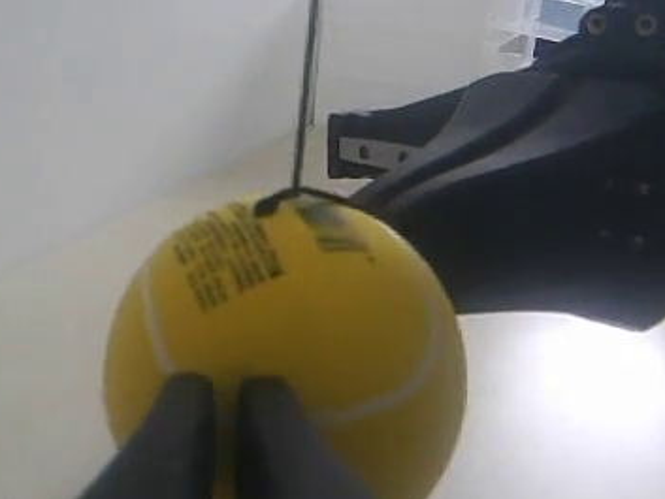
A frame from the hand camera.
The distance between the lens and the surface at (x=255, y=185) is 38.8 inches.
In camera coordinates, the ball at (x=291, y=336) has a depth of 4.9 inches.
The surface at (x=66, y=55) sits 28.7 inches from the camera.
